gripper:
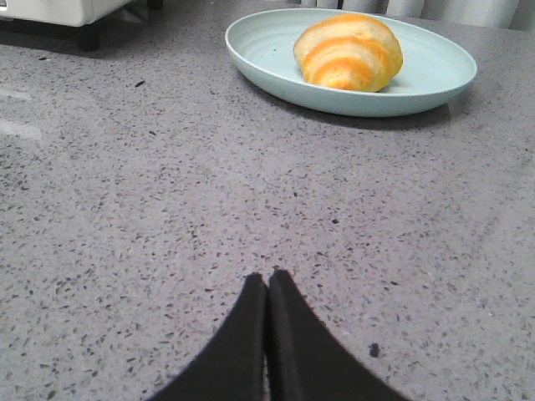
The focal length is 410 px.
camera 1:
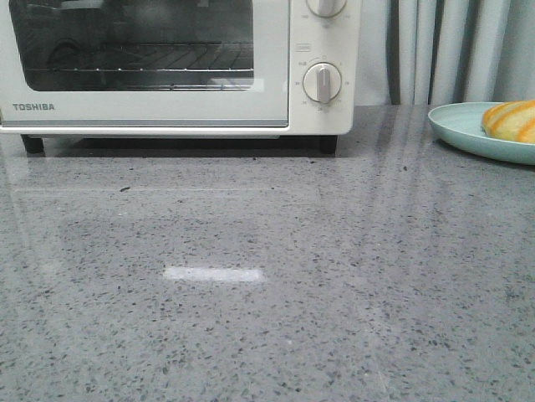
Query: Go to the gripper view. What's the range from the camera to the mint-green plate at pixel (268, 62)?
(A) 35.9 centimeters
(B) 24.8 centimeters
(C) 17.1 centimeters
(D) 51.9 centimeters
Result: A
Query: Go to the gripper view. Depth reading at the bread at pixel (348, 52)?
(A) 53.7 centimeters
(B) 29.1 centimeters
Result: B
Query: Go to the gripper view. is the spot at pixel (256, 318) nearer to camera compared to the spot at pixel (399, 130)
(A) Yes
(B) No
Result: A
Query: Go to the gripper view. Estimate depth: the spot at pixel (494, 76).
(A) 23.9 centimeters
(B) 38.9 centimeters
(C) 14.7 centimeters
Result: B
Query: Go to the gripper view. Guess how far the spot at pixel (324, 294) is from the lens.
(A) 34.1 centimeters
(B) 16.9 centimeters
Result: B
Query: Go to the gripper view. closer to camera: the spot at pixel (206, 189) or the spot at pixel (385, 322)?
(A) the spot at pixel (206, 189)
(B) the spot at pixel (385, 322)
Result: B
